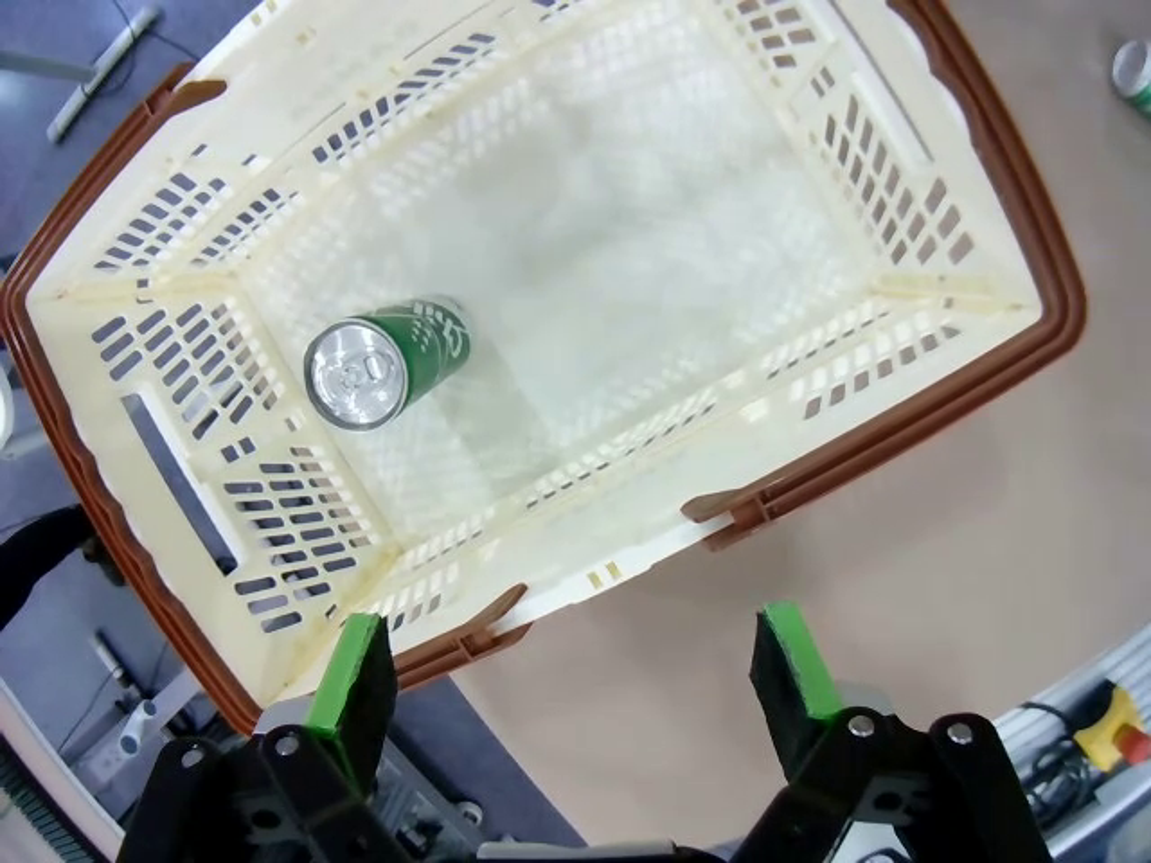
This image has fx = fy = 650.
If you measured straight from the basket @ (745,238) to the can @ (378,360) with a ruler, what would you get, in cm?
22.4
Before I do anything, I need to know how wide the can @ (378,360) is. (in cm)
4.5
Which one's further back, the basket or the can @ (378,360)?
basket
